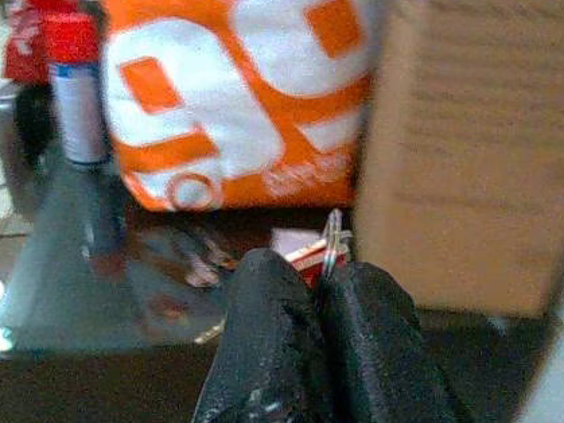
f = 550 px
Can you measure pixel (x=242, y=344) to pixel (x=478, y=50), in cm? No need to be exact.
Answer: It comes to 37 cm.
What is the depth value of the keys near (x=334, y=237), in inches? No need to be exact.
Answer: Somewhere near 4 in.
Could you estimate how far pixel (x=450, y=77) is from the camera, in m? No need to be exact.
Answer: Roughly 0.40 m.
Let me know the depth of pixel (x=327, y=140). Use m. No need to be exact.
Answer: About 0.59 m.
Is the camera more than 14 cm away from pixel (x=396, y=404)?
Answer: no
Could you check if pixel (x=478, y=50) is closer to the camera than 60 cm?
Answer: yes
